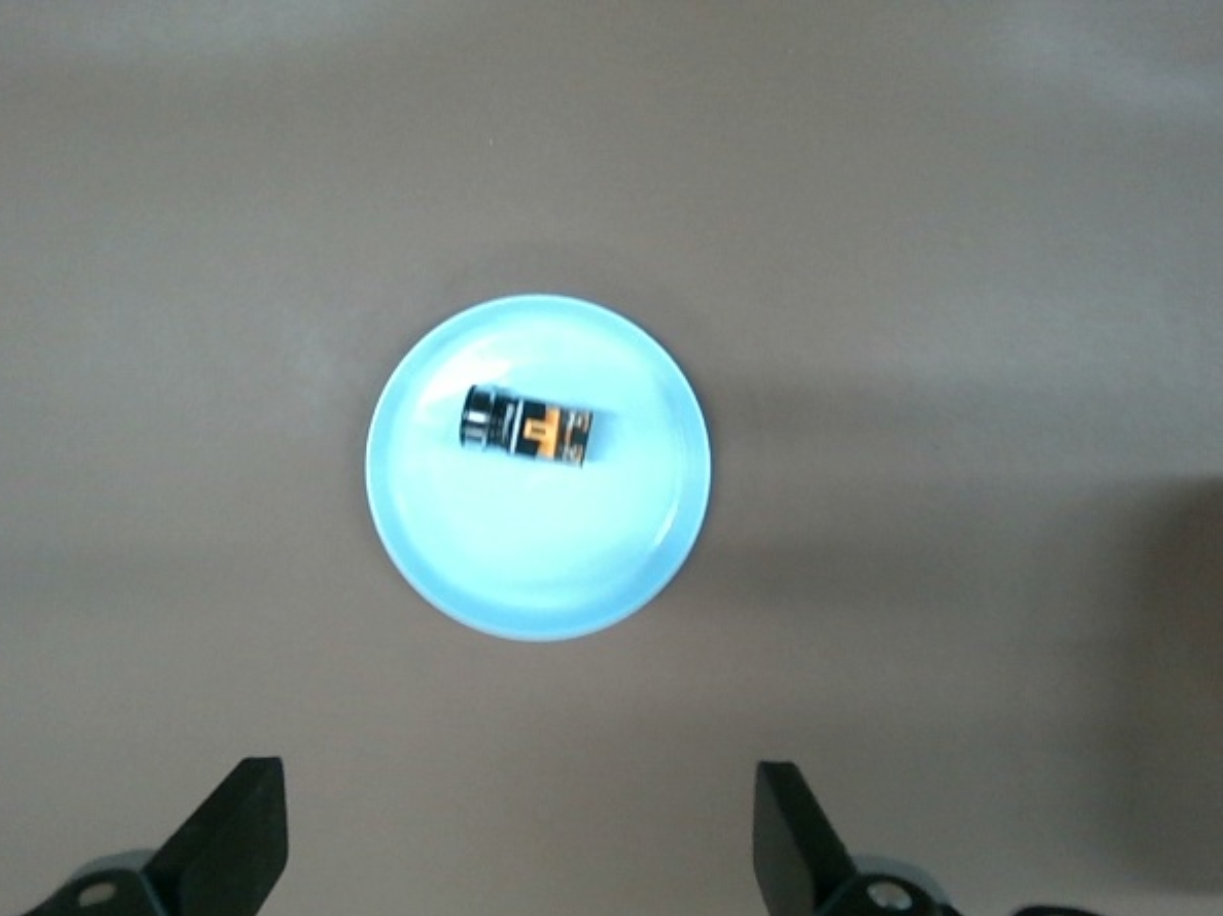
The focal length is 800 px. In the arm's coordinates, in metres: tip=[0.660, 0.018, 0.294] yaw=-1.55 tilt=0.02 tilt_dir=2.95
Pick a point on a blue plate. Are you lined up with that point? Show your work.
Blue plate: at (534, 550)
Spot straight below the gripper: (555, 557)
Offset right in the picture: about -0.012 m
Offset up in the picture: about 0.003 m
Picture right, in the arm's axes = (cos(yaw), sin(yaw)) = (cos(-1.55), sin(-1.55)) = (0.021, -1.000)
Picture up, in the arm's axes = (-sin(yaw), cos(yaw)) = (1.000, 0.021)
Move = offset right * picture right + offset up * picture up = -0.012 * (0.021, -1.000) + 0.003 * (1.000, 0.021) = (0.003, 0.012) m
Target = tip + move = (0.660, 0.018) + (0.003, 0.012) = (0.663, 0.030) m
Length of the move = sqrt(0.003^2 + 0.012^2) = 0.012 m
Lined up (within 0.02 m)? 0.012 < 0.02, so yes
